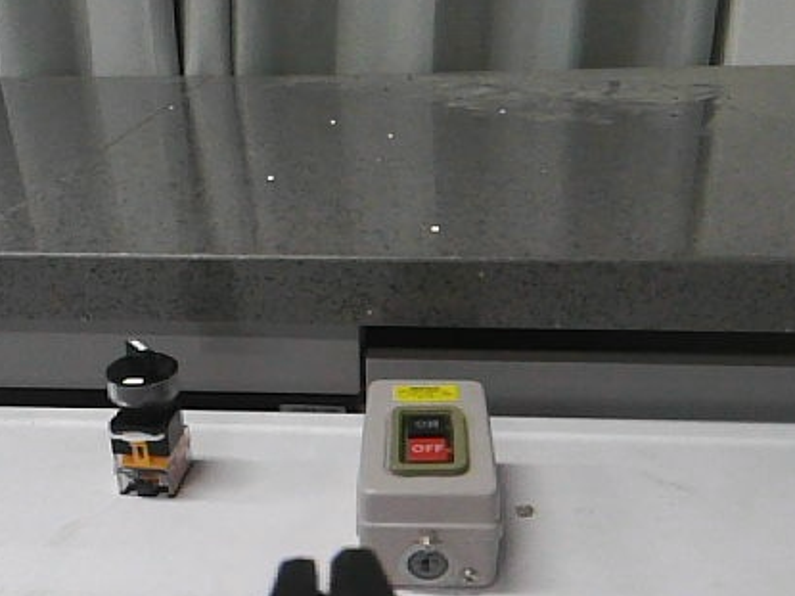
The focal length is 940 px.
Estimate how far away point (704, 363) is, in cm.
50.4
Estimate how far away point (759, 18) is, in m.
0.982
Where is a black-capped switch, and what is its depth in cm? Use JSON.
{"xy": [148, 418], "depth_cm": 44.7}
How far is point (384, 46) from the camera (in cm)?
106.8
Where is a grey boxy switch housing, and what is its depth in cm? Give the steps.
Position in the image: (431, 481)
Endpoints: (357, 484), (502, 484)
Size in pixels = 502 - 357 = 145 px
Actual size ≈ 5.8 cm
Depth = focal length · actual size / size in pixels = 940 · 5.8 / 145 = 37.6 cm
